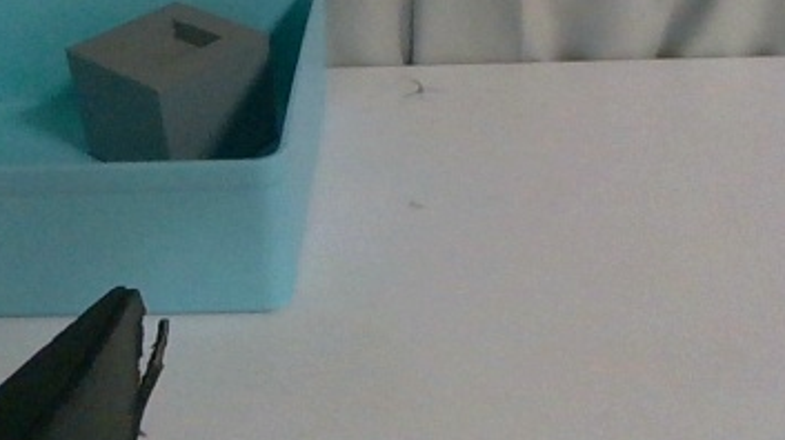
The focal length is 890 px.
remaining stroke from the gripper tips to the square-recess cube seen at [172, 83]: 14.4 in
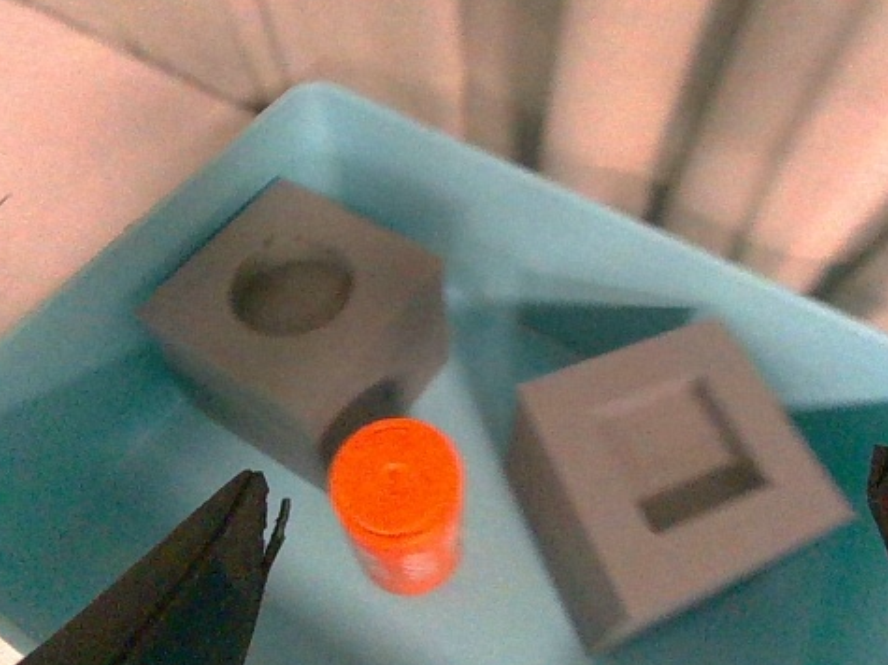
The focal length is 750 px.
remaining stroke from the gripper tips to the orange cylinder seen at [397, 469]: 4.8 in
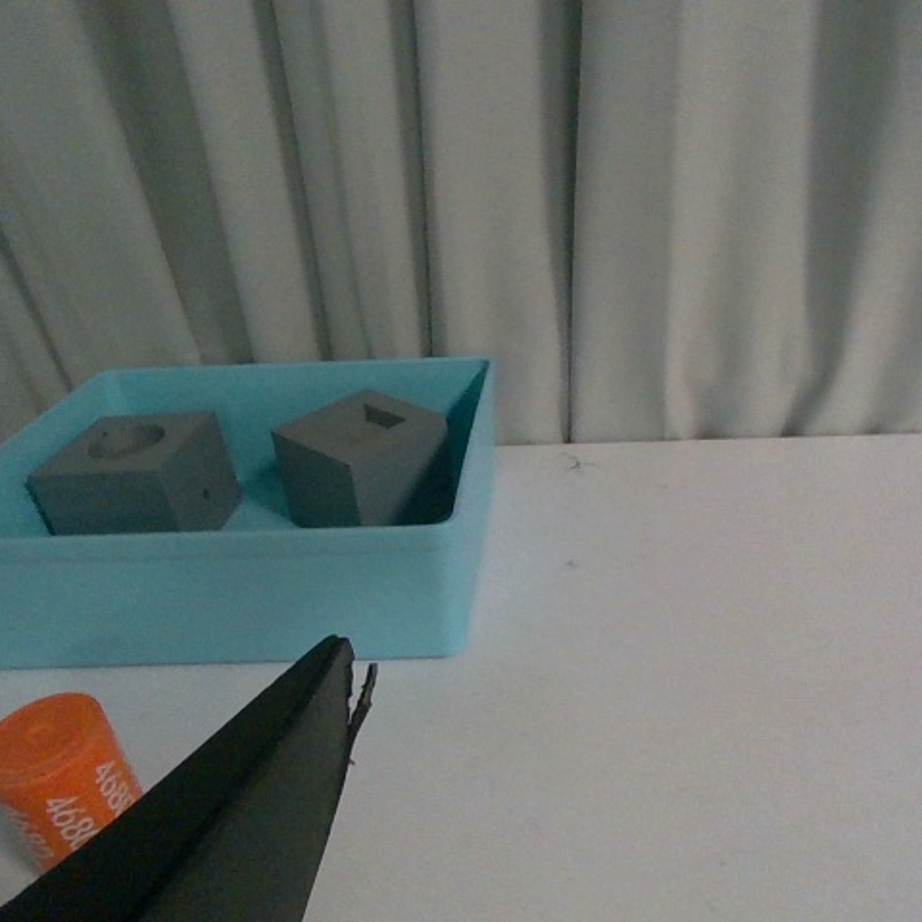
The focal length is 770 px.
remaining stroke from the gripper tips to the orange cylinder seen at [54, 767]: 5.1 in
